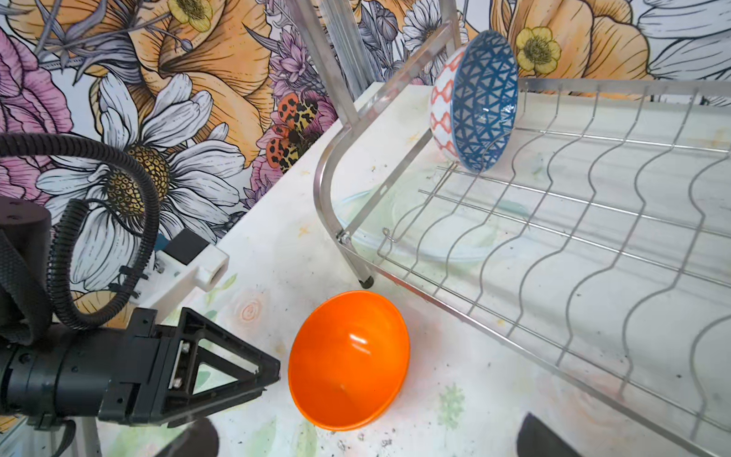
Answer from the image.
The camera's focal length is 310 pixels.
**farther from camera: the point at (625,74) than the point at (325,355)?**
yes

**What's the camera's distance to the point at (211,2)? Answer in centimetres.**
49.2 cm

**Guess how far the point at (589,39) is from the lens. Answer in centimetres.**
39.3 cm

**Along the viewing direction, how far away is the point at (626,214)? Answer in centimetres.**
29.3 cm

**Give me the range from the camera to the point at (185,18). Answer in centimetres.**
47.5 cm

